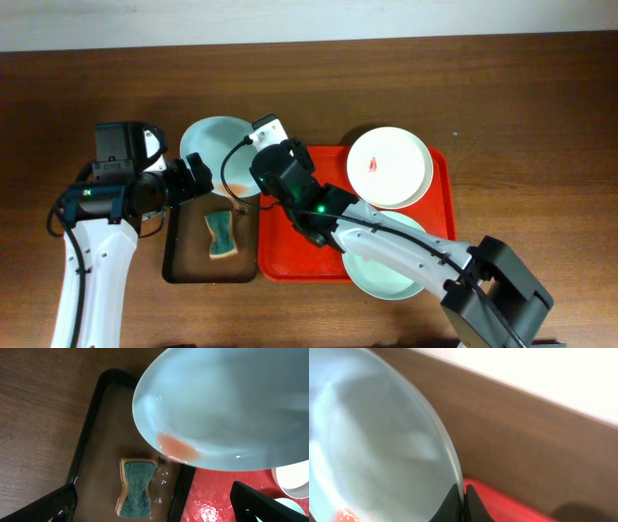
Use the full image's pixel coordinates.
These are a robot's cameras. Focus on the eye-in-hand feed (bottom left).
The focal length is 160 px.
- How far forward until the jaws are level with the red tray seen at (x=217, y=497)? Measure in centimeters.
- 16.0 cm or so.
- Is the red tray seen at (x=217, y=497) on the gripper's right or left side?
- From what I can see, right.
